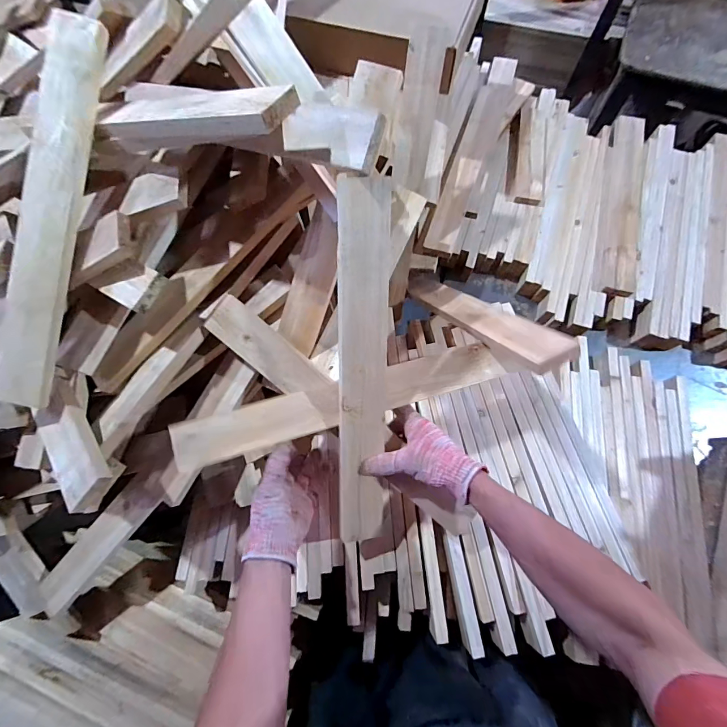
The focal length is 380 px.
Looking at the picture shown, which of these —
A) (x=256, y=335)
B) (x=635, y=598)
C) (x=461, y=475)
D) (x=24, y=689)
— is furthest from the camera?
(x=24, y=689)

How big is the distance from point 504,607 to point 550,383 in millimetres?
371

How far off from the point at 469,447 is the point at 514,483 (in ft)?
0.30

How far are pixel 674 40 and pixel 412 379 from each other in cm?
127.0

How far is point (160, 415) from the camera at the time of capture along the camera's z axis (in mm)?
657

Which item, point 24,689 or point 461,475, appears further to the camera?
point 24,689

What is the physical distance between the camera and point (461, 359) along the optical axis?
551 millimetres

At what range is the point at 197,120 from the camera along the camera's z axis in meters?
0.40

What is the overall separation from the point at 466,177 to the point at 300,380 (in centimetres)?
58.3

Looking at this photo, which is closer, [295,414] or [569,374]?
[295,414]

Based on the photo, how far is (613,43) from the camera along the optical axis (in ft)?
4.01

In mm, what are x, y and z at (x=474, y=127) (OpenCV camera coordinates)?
(251, -534, 862)

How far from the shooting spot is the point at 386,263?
1.477 ft

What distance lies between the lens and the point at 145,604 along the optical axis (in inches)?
27.27

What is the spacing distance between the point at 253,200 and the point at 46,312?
29.7cm

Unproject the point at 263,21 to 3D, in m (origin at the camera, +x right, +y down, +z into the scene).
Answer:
(-0.138, -0.472, 0.526)

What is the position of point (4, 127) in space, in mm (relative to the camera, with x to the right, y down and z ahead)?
(-585, -385, 621)

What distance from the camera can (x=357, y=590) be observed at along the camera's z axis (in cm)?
58.1

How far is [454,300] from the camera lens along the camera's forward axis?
67.0 centimetres

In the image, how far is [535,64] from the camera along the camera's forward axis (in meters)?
1.27

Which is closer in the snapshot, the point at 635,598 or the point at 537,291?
the point at 635,598

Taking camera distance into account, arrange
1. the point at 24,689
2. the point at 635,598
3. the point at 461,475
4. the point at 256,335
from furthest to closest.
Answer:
the point at 24,689, the point at 256,335, the point at 461,475, the point at 635,598

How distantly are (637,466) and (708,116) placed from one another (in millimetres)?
1464
